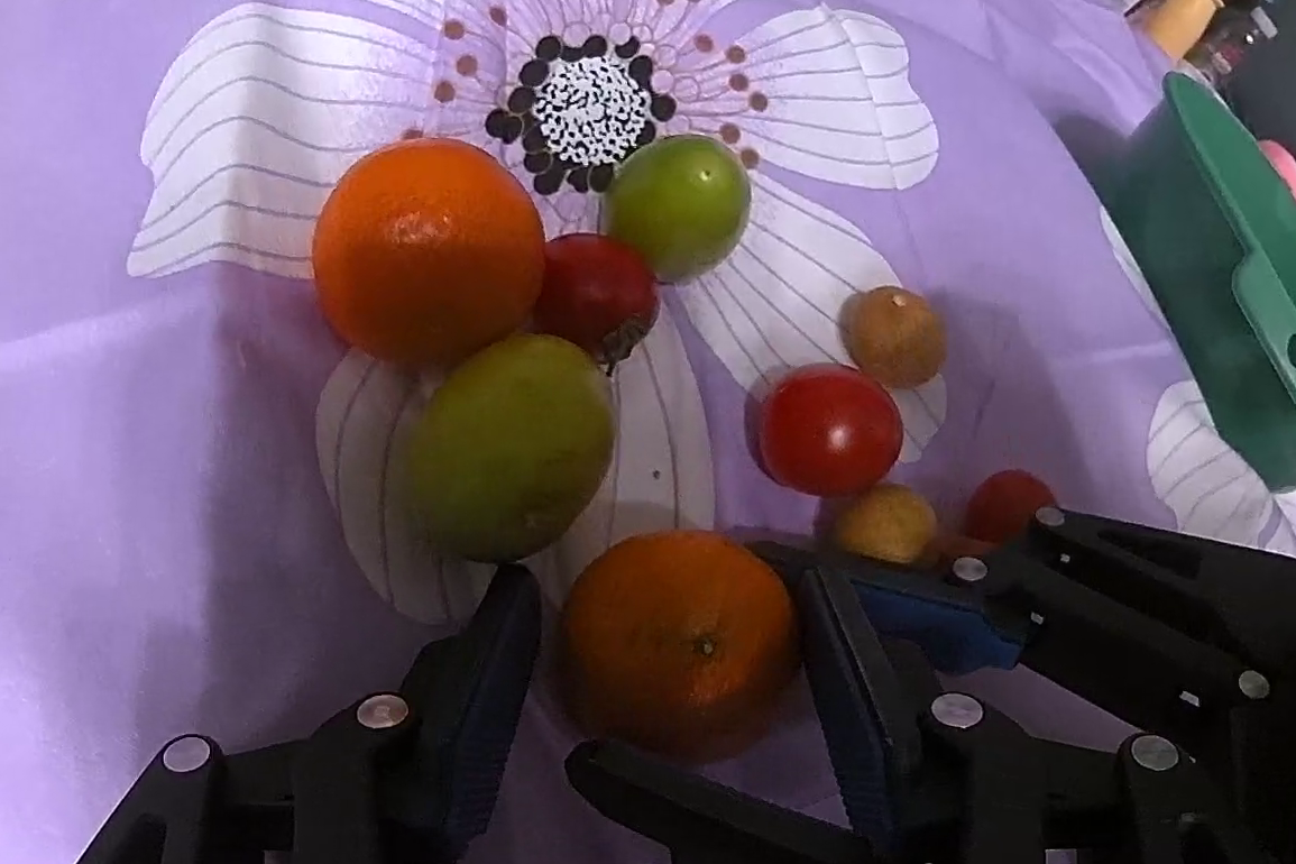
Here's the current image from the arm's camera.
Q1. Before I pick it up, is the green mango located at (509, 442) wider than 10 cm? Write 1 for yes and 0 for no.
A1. 0

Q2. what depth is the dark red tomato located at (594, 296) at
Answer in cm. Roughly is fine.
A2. approximately 14 cm

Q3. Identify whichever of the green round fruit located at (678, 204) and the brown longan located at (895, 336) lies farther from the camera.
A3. the brown longan

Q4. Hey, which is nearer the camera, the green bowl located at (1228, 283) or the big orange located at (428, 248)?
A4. the big orange

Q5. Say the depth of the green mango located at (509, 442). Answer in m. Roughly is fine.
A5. approximately 0.11 m

